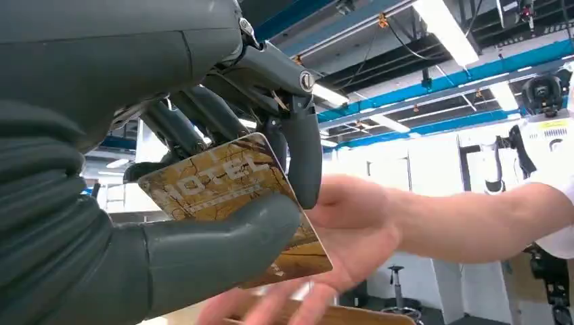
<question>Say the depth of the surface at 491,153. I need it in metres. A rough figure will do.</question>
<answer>1.60 metres</answer>
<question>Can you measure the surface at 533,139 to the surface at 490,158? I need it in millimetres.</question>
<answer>209 millimetres</answer>
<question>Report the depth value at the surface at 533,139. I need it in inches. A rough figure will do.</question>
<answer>58 inches</answer>
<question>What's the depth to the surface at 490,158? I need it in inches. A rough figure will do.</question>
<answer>63 inches</answer>
